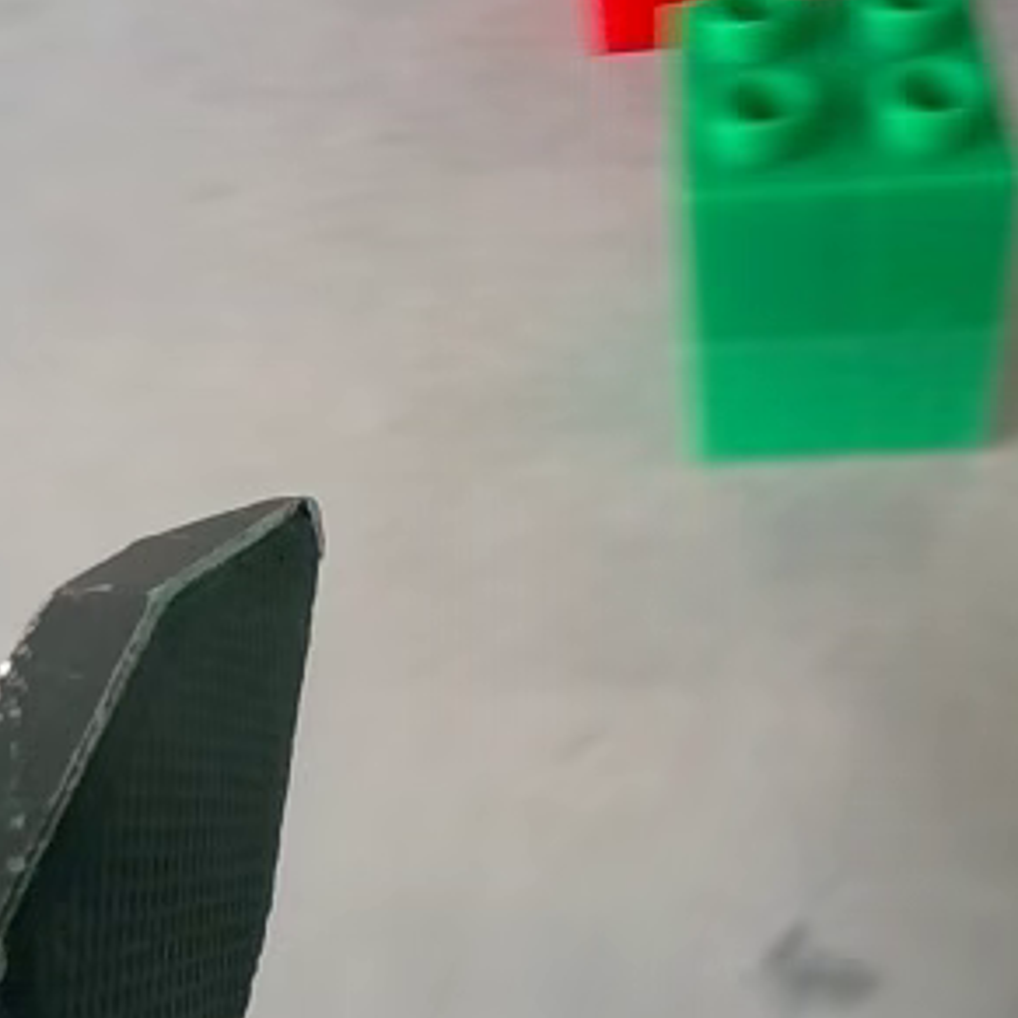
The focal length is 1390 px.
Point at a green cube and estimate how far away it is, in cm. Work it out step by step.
Position in the image: (848, 159)
Endpoints: (679, 217), (1014, 203)
Apparent size = √((1014 - 679)² + (217 - 203)²) = 335 px
True size ≈ 3.0 cm
Distance from the camera = focal length · true size / apparent size = 1390 · 3.0 / 335 = 12.4 cm
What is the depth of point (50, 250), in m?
0.173
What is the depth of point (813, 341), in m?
0.137
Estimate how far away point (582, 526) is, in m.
0.140
